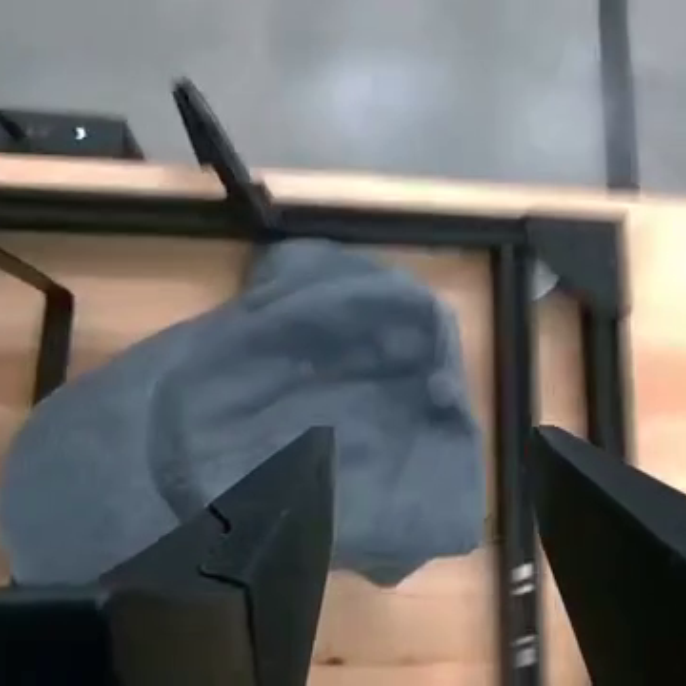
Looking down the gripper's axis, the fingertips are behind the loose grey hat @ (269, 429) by 16.8 centimetres.
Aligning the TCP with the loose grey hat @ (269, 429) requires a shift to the left.
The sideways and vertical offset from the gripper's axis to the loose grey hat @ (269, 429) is 6.5 centimetres left and 8.8 centimetres down.
